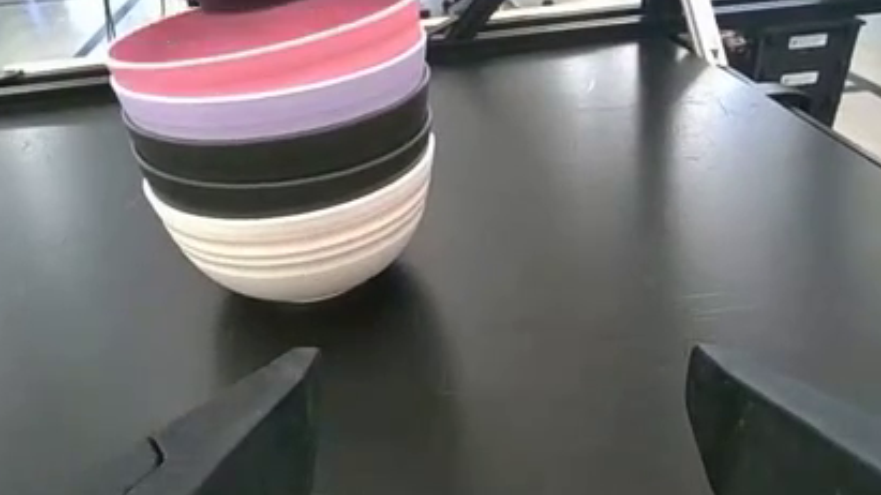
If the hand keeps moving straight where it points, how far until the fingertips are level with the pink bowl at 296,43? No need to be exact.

18 cm

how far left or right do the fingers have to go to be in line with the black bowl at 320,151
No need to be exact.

left: 6 cm

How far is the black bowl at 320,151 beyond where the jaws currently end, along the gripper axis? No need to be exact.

19 cm

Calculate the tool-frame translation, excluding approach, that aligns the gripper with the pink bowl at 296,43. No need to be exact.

left: 7 cm / up: 4 cm

